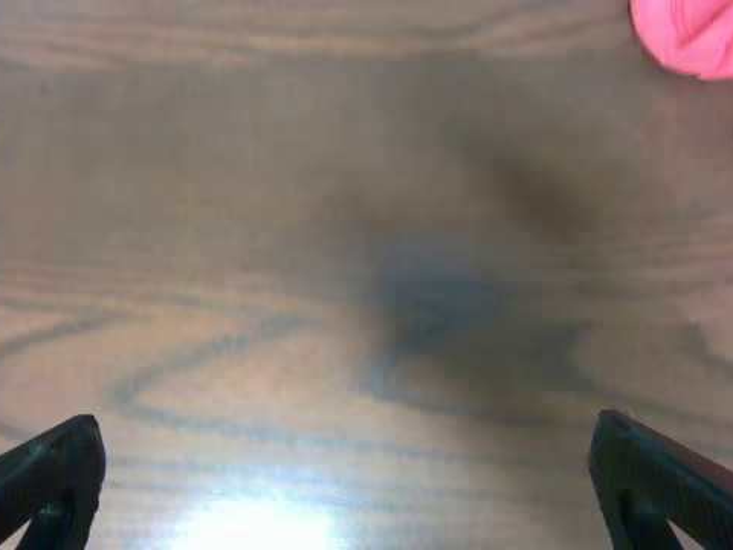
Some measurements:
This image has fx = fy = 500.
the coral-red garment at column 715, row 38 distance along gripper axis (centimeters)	24.3
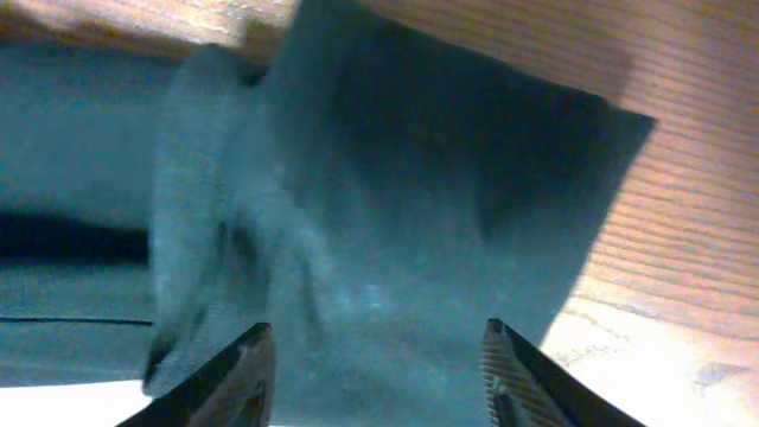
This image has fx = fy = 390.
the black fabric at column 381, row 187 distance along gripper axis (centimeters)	7.2
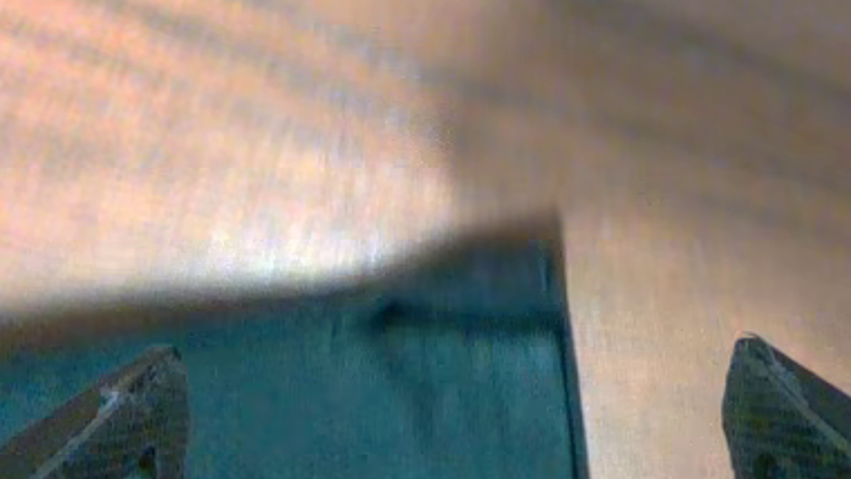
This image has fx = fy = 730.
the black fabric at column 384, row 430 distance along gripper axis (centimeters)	4.8
